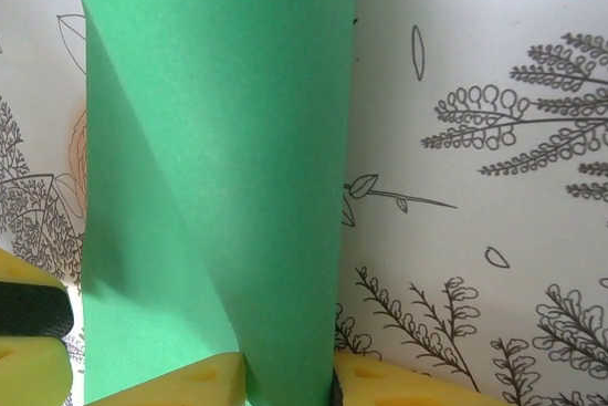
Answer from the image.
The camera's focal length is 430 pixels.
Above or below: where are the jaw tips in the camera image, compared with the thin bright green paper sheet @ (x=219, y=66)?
below
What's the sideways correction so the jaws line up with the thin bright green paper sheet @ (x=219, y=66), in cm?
left: 1.1 cm
